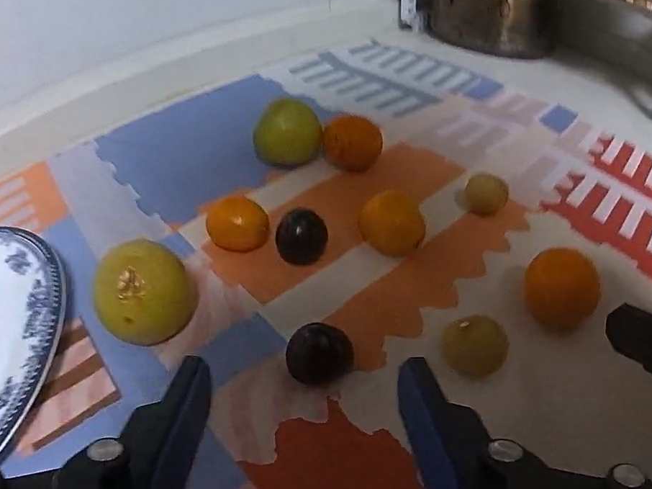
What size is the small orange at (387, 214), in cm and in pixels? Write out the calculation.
Real size ≈ 3.5 cm
Edge pixels: (377, 194), (406, 253)
Size in pixels = √((406 - 377)² + (253 - 194)²) = 66 px
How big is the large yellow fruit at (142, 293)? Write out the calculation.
Real size ≈ 4.7 cm
Edge pixels: (118, 246), (166, 339)
Size in pixels = √((166 - 118)² + (339 - 246)²) = 105 px
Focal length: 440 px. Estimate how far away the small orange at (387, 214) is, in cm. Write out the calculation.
Depth = focal length · real size / size in pixels = 440 · 3.5 / 66 = 23.3 cm
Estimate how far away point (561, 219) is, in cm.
25.2
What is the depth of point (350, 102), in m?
0.387
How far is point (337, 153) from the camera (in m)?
0.289
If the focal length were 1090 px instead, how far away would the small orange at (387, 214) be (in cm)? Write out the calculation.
Depth = focal length · real size / size in pixels = 1090 · 3.5 / 66 = 57.8 cm
